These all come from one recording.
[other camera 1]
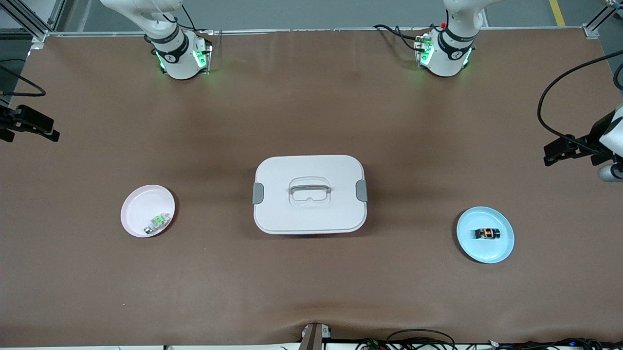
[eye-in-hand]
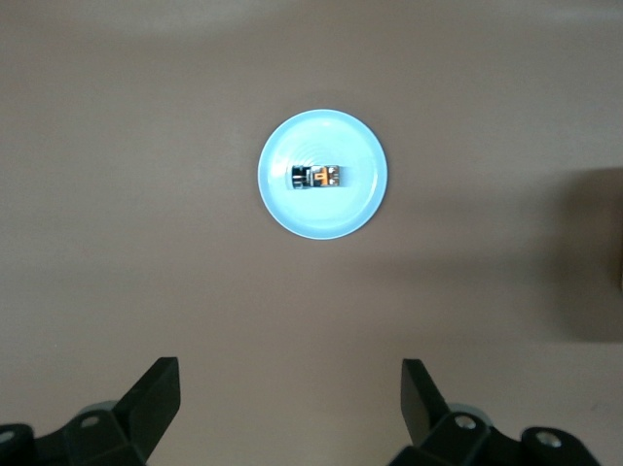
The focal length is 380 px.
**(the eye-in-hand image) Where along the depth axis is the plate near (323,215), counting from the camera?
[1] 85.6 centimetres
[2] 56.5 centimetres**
2

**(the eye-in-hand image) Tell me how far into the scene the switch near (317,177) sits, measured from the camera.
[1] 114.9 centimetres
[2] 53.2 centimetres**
2

